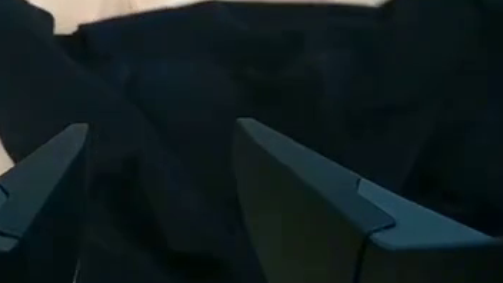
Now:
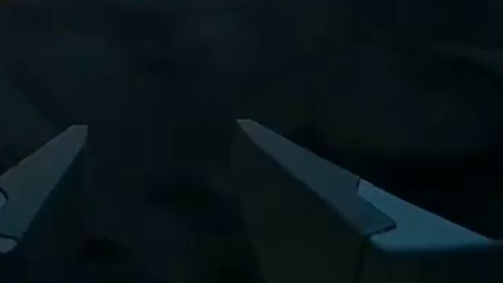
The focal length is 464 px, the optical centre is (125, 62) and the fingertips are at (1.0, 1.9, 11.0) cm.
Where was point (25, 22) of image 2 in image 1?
[137, 47]
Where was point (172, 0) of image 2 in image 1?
[281, 31]
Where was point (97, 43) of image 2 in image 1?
[206, 70]
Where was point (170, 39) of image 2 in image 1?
[279, 69]
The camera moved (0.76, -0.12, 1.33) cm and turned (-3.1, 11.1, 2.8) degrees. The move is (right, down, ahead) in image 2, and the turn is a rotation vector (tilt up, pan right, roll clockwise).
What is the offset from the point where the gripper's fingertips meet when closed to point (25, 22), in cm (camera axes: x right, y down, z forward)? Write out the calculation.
In image 1: (137, 47)
Lens distortion: small
Without the rotation = (137, 47) rotated by (3.1, -11.1, -2.8) degrees = (45, 23)
Disparity in x = 45 − 25 = 20 px
Pixels from centre = 45 − 125 = -80 px
Depth = (focal length × move right − pixels from centre × move ahead) ÷ disparity = (464 × 0.76 − (-80) × 1.33) ÷ 20 = (352.64 − (-106.4)) ÷ 20 = 459.04 ÷ 20 = 23.0 cm
Right of the camera = (x − centre x) × depth ÷ focal length = (25 − 125) × 23.0 ÷ 464 = -5.0 cm
Down from the camera = (y − centre y) × depth ÷ focal length = (22 − 62) × 23.0 ÷ 464 = -2.0 cm
From the fingertips = (right, down, depth) − fingertips = (-5.0, -2.0, 23.0) − (1.0, 1.9, 11.0) = (-6.0, -3.9, 12.0) cm
Between the fingers? no
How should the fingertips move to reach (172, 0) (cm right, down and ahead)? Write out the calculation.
In image 1: (281, 31)
Lens distortion: small, but there's too little parallax to triangulate reliably
Depth by eye ≈ 23.5 cm
Right of the camera = (x − centre x) × depth ÷ focal length = (172 − 125) × 23.5 ÷ 464 = 2.4 cm
Down from the camera = (y − centre y) × depth ÷ focal length = (0 − 62) × 23.5 ÷ 464 = -3.1 cm
From the fingertips = (right, down, depth) − fingertips = (2.4, -3.1, 23.5) − (1.0, 1.9, 11.0) = (1.4, -5.0, 12.5) cm
Between the fingers? no
